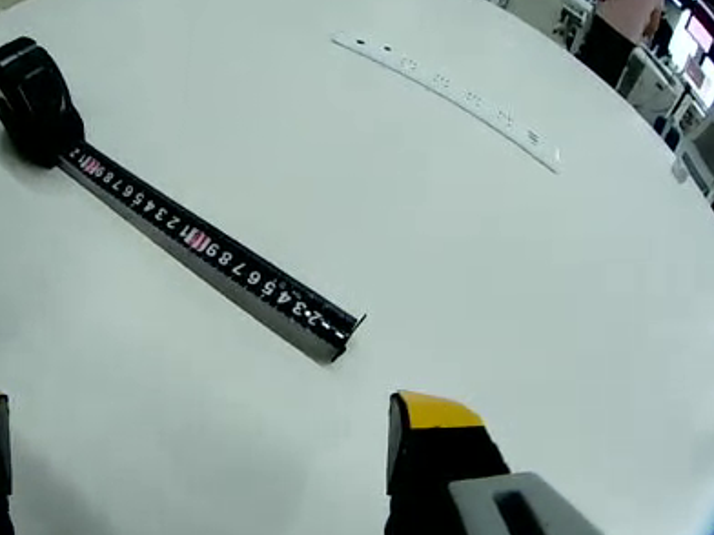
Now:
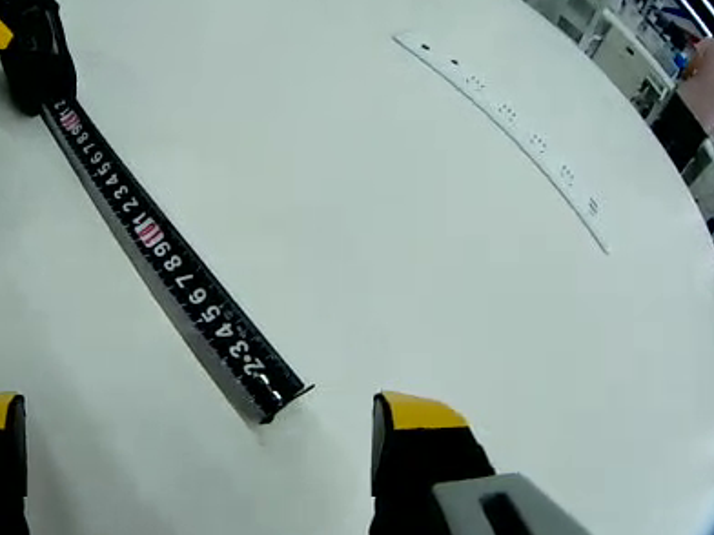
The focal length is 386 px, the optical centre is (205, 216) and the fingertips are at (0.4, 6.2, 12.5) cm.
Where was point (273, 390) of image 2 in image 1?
[335, 331]
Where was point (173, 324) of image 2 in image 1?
[242, 307]
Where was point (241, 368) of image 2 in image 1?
[306, 321]
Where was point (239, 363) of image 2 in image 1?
[303, 318]
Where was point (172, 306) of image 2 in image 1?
[238, 293]
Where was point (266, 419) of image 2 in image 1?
[338, 353]
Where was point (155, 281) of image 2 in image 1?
[218, 277]
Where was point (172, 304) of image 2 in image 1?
[238, 291]
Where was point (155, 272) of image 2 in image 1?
[215, 269]
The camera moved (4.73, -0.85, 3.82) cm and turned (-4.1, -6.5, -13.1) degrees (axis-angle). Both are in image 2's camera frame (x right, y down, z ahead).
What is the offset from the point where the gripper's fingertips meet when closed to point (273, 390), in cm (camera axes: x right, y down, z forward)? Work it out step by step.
In image 1: (335, 331)
Lens distortion: significant, but it mostly cancels in the depth
Without the rotation = (335, 331) rotated by (4.1, 6.5, 13.1) degrees = (355, 338)
Parallax in x = 355 − 273 = 82 px
Pixels from centre = 355 − 205 = 150 px
Depth = (focal length × move right − pixels from centre × move ahead) ÷ parallax = (386 × 4.73 − 150 × 3.82) ÷ 82 = (1825.78 − 573) ÷ 82 = 1252.78 ÷ 82 = 15.3 cm
Right of the camera ≈ 3.0 cm
Down from the camera ≈ 7.6 cm
From the fingertips = (right, down, depth) − fingertips = (3.0, 7.6, 15.3) − (0.4, 6.2, 12.5) = (2.6, 1.4, 2.8) cm
Between the fingers? no
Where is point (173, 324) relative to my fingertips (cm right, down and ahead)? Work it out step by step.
In image 1: (242, 307)
Lens distortion: small
Without the rotation = (242, 307) rotated by (4.1, 6.5, 13.1) degrees = (267, 291)
Parallax in x = 267 − 173 = 94 px
Pixels from centre = 267 − 205 = 62 px
Depth = (focal length × move right − pixels from centre × move ahead) ÷ parallax = (386 × 4.73 − 62 × 3.82) ÷ 94 = (1825.78 − 236.84) ÷ 94 = 1588.94 ÷ 94 = 16.9 cm
Right of the camera ≈ -1.4 cm
Down from the camera ≈ 4.9 cm
From the fingertips = (right, down, depth) − fingertips = (-1.4, 4.9, 16.9) − (0.4, 6.2, 12.5) = (-1.8, -1.3, 4.4) cm
Between the fingers? no
